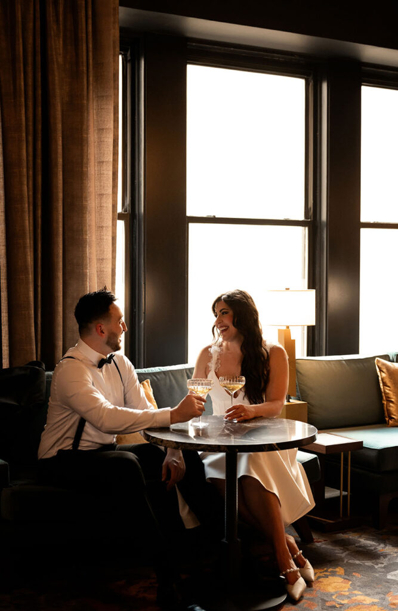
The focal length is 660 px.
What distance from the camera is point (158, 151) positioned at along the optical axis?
14.0 feet

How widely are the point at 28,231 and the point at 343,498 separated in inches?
94.6

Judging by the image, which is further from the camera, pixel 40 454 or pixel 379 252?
pixel 379 252

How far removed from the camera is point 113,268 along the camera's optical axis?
394cm

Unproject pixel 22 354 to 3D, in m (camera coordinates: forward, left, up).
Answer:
(3.61, 0.96, -0.27)

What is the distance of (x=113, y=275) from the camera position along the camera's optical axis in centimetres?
393

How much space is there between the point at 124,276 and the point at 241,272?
0.87m

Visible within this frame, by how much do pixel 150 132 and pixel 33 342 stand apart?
156cm

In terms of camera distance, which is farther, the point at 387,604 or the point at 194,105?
the point at 194,105

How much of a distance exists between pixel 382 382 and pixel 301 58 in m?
2.39

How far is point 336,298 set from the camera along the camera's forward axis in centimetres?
488

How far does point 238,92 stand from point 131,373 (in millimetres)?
2528

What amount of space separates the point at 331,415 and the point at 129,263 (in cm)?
162

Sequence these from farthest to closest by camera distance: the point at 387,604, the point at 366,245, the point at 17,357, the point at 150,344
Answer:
the point at 366,245 > the point at 150,344 > the point at 17,357 > the point at 387,604

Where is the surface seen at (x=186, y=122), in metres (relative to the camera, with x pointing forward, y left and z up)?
(4.38, 0.08, 1.22)

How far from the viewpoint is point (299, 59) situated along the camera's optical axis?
4.80 meters

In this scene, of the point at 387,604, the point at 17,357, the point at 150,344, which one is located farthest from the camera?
the point at 150,344

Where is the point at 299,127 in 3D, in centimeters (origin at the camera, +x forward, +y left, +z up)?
(489, -74, 131)

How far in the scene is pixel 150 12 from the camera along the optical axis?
156 inches

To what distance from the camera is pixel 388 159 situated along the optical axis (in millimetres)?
5203

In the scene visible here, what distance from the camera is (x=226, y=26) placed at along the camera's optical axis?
423 cm

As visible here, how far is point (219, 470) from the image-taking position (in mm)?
2914

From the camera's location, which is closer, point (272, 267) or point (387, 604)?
point (387, 604)
